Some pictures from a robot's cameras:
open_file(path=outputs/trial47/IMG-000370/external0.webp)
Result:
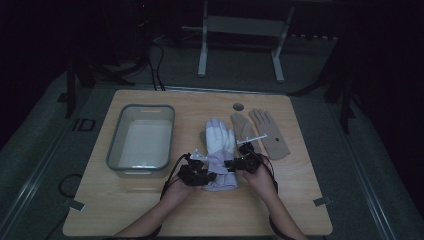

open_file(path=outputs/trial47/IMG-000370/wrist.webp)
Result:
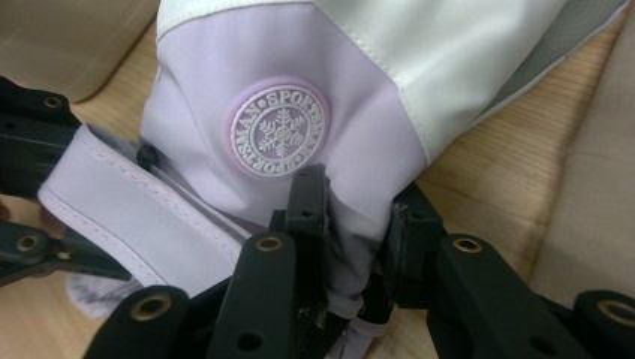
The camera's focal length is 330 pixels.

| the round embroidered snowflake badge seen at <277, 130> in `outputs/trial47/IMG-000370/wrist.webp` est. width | 2.6 cm |
